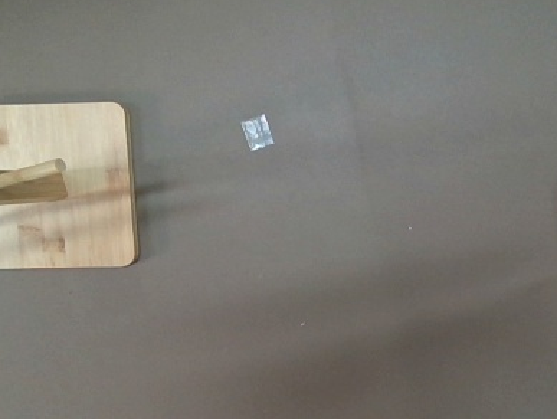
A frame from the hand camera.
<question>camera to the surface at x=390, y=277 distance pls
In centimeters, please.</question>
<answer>54.3 cm</answer>
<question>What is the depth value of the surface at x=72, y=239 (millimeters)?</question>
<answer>567 mm</answer>
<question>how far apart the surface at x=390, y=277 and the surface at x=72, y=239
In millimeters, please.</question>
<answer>316 mm</answer>
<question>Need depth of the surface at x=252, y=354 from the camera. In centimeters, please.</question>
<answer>56.3 cm</answer>
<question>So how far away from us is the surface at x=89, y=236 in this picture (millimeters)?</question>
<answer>565 mm</answer>
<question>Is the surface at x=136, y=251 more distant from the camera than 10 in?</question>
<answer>yes</answer>
